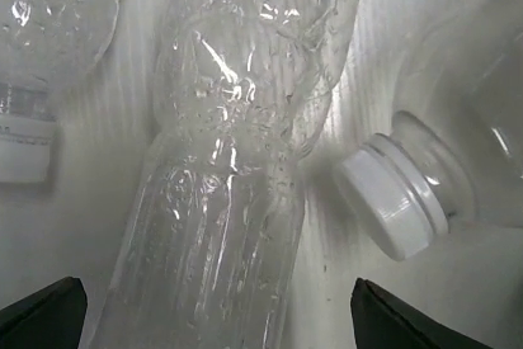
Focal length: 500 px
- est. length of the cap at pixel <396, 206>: 4 cm
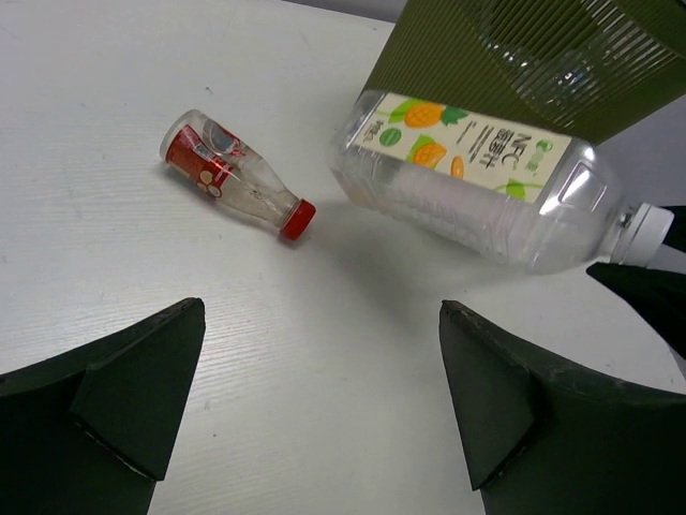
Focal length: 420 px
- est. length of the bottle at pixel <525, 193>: 23 cm
